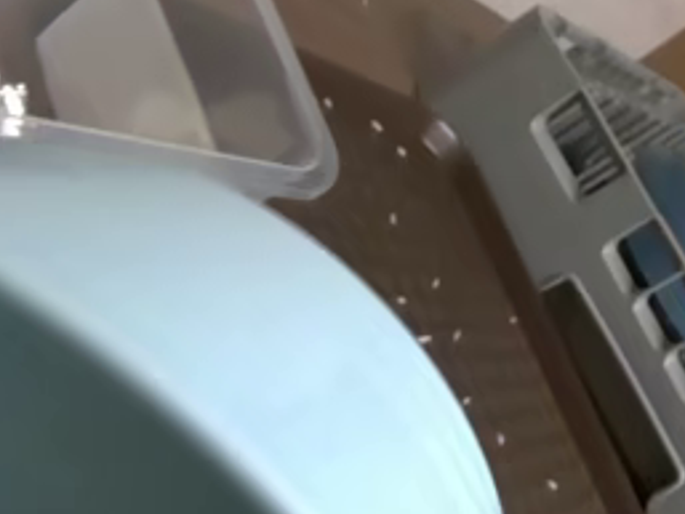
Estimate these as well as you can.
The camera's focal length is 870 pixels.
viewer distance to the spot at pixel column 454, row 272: 489 millimeters
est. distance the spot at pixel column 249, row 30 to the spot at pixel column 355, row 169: 209 millimeters
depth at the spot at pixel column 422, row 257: 471 millimeters
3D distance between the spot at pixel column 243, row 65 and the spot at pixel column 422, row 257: 229 millimeters
